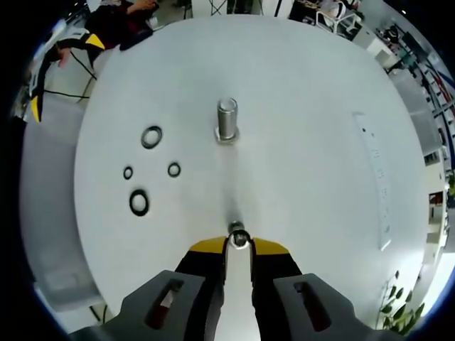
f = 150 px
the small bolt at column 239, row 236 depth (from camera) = 12.1 centimetres
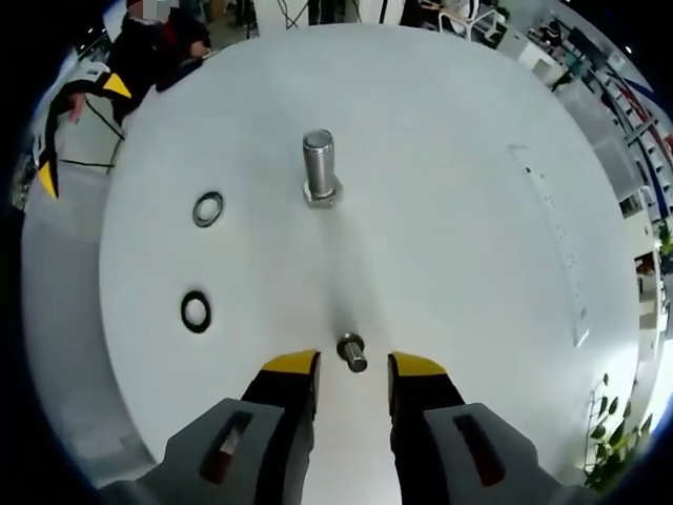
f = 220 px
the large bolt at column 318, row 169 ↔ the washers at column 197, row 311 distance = 14.7 centimetres
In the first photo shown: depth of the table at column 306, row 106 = 20.6 centimetres
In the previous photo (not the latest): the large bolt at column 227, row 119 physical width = 1.8 centimetres
